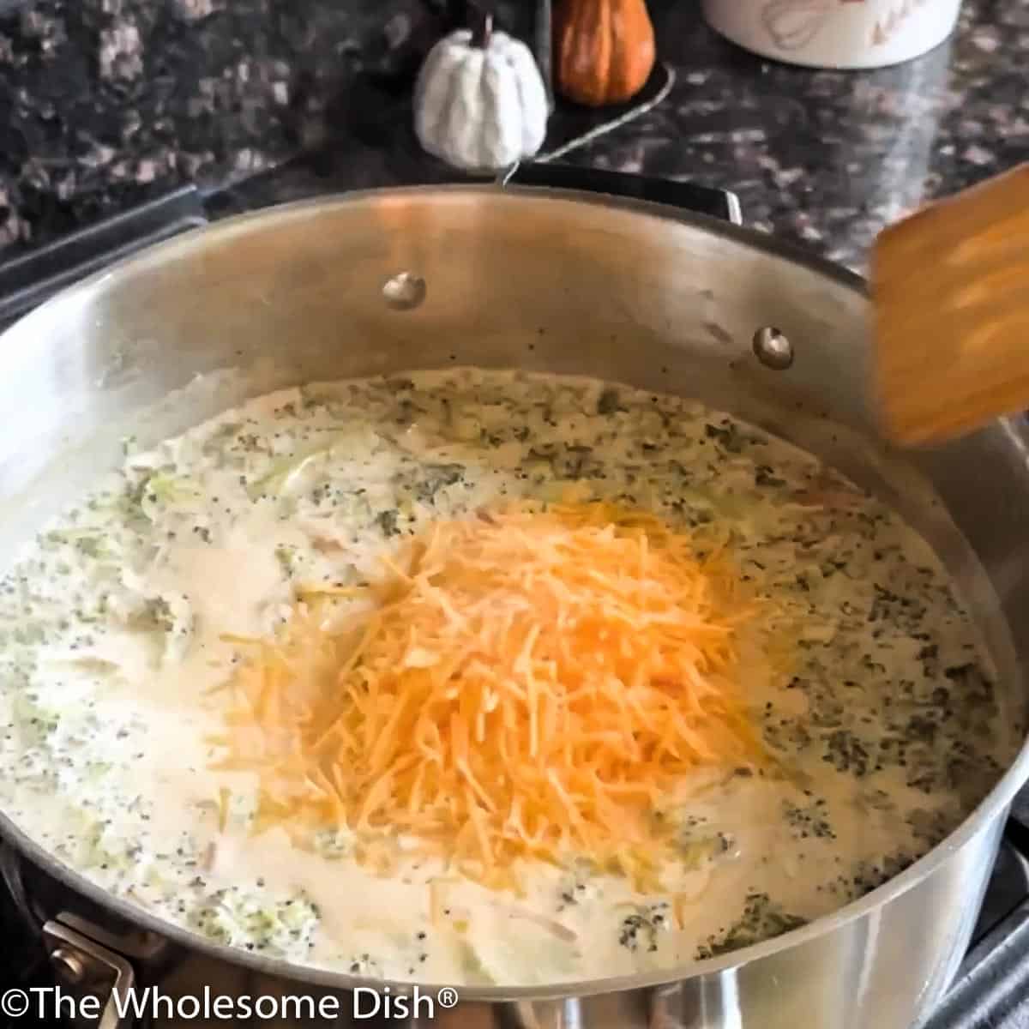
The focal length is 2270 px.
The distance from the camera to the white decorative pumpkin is 89.2 centimetres.
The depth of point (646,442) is 86.8 centimetres.
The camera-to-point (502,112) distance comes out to 89.1 centimetres.
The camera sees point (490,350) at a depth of 88.6 centimetres.
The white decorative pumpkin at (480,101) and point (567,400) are 12.3 centimetres apart.
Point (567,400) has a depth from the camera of 88.5 centimetres.
